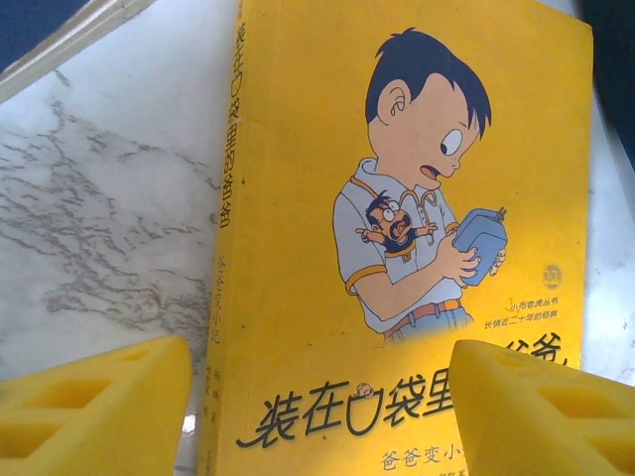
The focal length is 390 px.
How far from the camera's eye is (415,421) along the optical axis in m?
0.131

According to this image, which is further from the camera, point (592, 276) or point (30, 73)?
point (592, 276)

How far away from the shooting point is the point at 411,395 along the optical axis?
0.427 ft

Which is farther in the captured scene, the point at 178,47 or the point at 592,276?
the point at 592,276

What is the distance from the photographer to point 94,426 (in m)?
0.057

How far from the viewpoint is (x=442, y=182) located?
133mm

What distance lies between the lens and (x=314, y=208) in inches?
4.54

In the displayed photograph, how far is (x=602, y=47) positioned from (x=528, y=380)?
0.577 feet

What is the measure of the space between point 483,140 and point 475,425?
0.325 feet

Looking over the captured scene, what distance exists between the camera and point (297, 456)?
115mm

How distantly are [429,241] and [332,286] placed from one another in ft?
0.125

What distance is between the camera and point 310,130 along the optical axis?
0.114 meters

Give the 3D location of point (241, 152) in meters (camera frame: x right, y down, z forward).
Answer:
(-0.020, -0.023, 0.107)

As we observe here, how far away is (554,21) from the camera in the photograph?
0.153m

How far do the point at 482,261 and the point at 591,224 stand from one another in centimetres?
8.7

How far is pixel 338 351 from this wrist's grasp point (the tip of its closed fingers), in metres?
0.026

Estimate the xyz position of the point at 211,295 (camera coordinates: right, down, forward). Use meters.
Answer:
(-0.031, 0.018, 0.117)

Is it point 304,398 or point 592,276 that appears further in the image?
point 592,276

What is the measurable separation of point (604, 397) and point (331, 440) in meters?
0.079

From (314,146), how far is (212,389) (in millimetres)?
76

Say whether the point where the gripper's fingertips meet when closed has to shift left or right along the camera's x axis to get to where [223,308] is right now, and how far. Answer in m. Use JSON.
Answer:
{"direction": "left", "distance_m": 0.027}

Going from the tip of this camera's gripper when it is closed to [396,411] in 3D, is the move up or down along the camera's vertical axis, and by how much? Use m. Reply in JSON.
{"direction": "down", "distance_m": 0.028}

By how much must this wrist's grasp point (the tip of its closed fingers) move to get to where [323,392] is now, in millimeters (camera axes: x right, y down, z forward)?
(1, 18, 23)

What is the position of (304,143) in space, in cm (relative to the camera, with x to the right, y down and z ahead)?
(-0.4, -2.7, 11.4)

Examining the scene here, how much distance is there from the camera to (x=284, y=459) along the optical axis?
0.374ft
